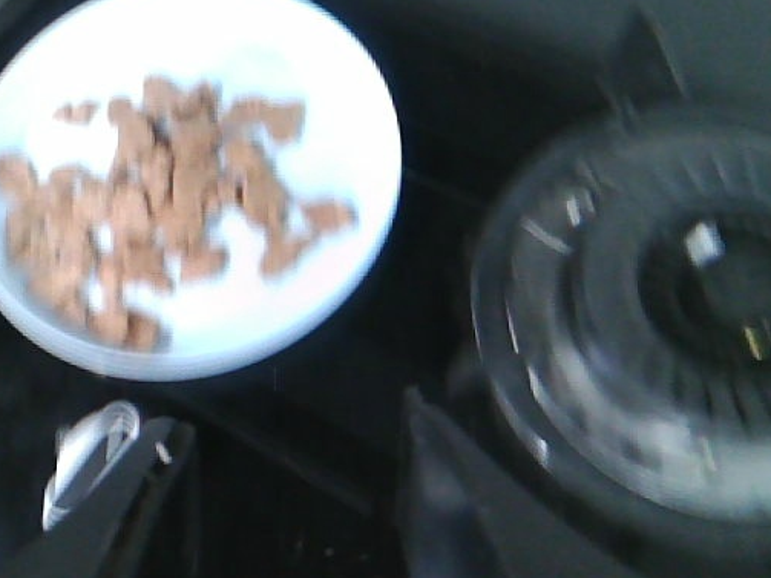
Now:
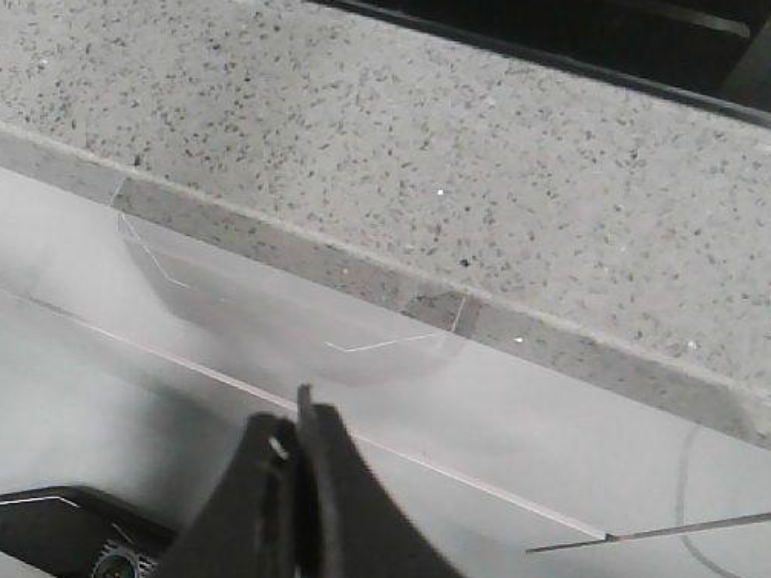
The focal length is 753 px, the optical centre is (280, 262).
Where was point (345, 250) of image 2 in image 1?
out of view
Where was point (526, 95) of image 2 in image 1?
out of view
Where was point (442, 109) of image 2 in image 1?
out of view
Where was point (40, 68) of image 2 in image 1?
out of view
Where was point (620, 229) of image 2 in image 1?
out of view
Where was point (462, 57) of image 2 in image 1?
out of view
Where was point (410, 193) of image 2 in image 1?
out of view
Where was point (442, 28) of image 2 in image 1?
out of view
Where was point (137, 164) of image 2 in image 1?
out of view
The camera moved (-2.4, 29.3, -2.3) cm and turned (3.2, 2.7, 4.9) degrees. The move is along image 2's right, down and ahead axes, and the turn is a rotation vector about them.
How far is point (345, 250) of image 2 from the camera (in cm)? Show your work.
Same point in image 1: out of view, so can't triangulate
Depth ≈ 23.8 cm
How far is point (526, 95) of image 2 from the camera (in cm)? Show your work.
Same point in image 1: out of view, so can't triangulate
Depth ≈ 25.2 cm
